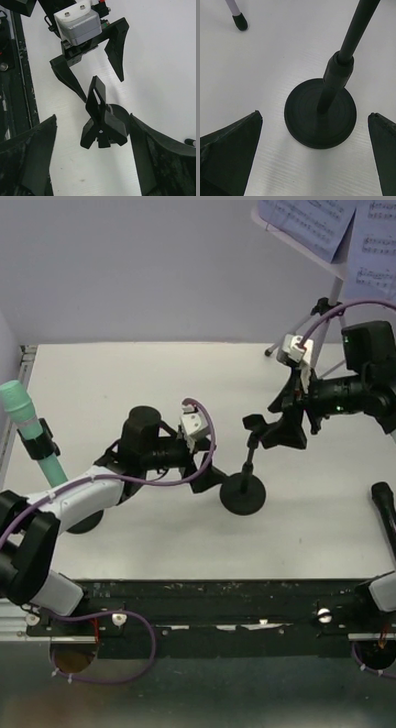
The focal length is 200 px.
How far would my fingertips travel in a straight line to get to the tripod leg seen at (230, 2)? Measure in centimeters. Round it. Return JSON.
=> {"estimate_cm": 27}
